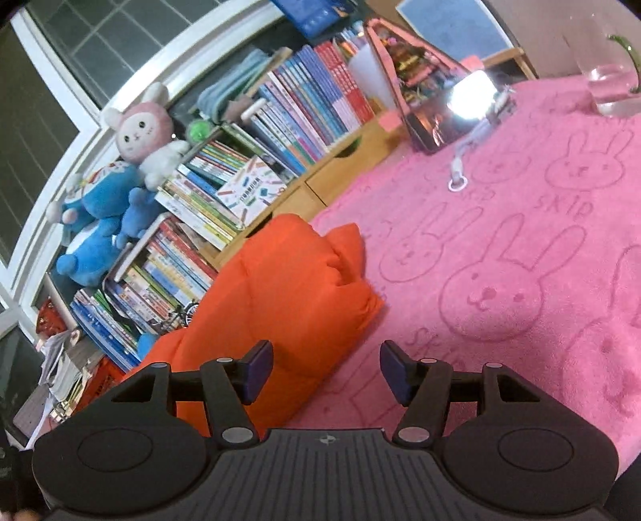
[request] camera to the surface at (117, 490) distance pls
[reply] I'd estimate 3.2 centimetres.
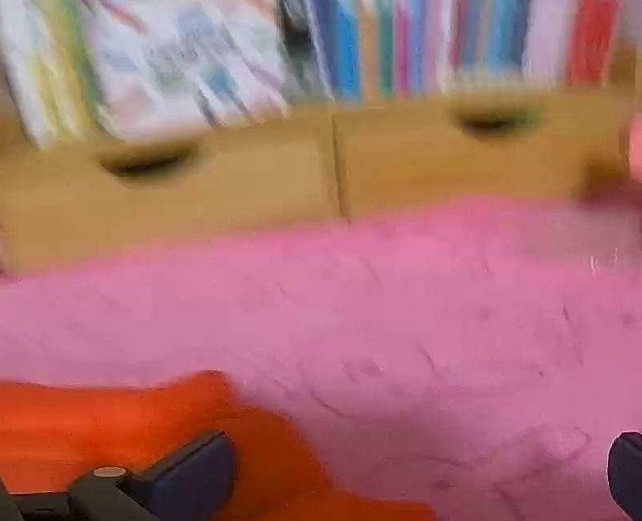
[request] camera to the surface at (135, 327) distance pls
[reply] I'd estimate 30.8 centimetres.
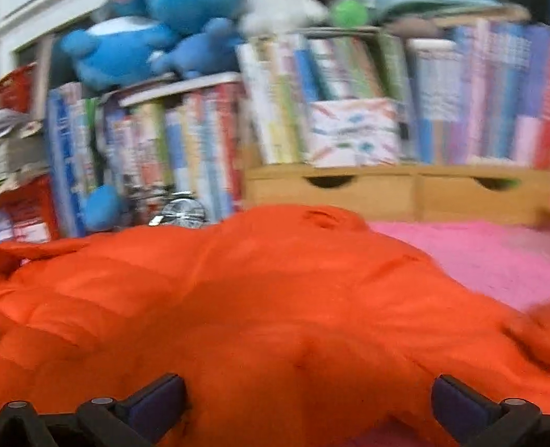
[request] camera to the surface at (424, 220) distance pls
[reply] I'd estimate 50.7 centimetres.
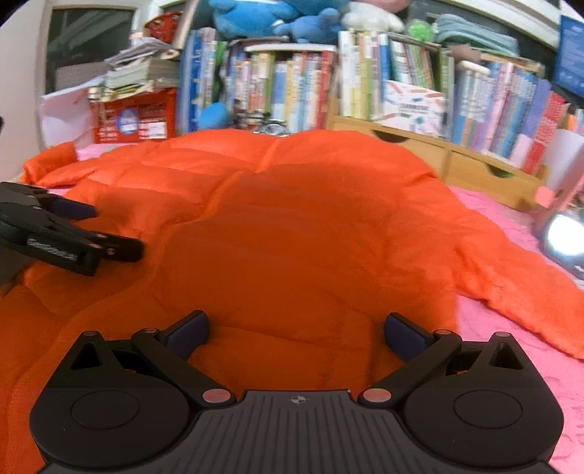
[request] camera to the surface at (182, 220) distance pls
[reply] I'd estimate 21.5 centimetres.
